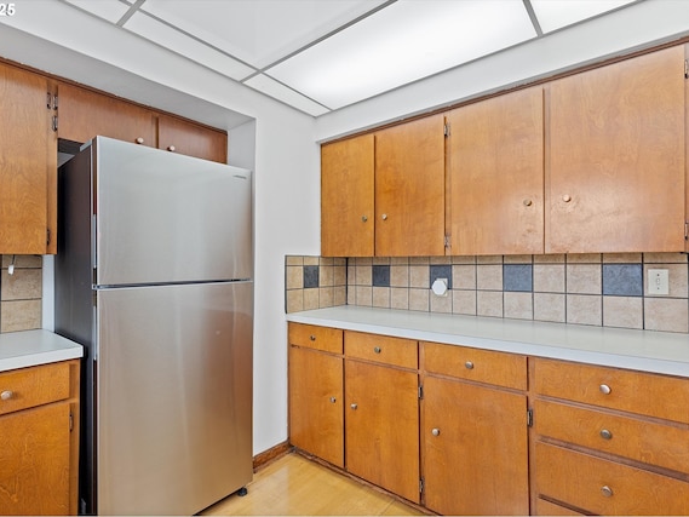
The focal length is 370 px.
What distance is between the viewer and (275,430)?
91.3 inches

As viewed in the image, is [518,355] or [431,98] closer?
[518,355]

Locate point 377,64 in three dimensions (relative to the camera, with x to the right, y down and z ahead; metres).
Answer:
(0.17, -0.99, 1.89)

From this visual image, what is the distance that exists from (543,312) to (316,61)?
1.78 m

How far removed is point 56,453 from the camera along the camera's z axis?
1446mm

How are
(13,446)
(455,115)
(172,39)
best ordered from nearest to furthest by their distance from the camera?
(13,446)
(172,39)
(455,115)

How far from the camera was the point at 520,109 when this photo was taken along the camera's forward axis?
5.85 feet

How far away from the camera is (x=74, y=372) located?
1.51m

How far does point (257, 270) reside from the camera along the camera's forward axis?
2.23 m

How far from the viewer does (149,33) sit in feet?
5.39

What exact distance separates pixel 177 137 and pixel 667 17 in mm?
2363

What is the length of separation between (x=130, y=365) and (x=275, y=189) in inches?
50.3

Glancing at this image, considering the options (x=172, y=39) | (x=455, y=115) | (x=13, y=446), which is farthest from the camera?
(x=455, y=115)

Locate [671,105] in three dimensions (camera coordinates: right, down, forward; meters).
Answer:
(1.28, -0.60, 1.43)

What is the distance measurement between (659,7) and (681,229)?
33.6 inches

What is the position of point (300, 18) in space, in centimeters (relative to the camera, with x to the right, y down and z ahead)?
(-18, -102, 157)

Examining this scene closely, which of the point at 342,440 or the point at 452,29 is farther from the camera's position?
the point at 342,440

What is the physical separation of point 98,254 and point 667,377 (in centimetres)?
209

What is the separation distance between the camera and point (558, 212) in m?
1.69

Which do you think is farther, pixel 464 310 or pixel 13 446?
pixel 464 310

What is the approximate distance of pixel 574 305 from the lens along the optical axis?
74.1 inches

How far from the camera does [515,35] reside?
1.63 m

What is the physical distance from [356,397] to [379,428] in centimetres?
20
